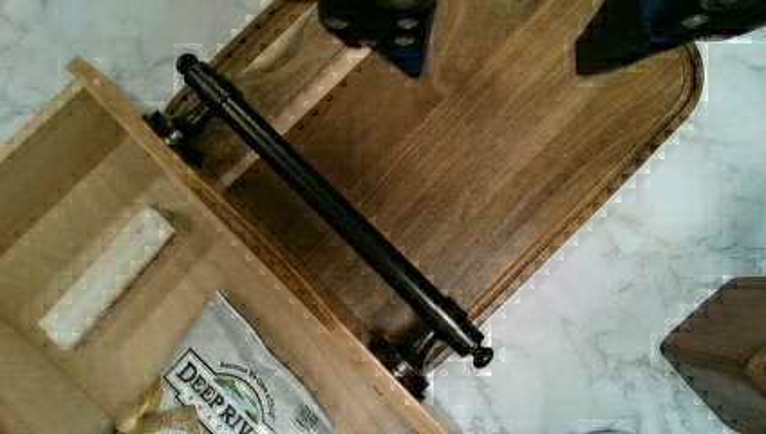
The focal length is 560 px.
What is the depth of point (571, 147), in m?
0.452
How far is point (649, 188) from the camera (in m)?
0.458
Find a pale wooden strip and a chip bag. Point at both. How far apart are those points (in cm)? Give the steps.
Pale wooden strip: at (109, 275), depth ≈ 39.7 cm
Chip bag: at (233, 387), depth ≈ 39.6 cm
Offset in the image plane ≈ 11.9 cm
Depth offset = 39.7 - 39.6 = 0.1 cm
Distance = √(offset in the image plane² + depth offset²) = √(11.9² + 0.1²) = 11.9 cm
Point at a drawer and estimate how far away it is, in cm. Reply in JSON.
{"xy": [55, 181], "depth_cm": 43.0}
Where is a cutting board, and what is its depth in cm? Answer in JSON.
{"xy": [506, 170], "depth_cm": 45.2}
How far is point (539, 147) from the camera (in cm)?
45.3
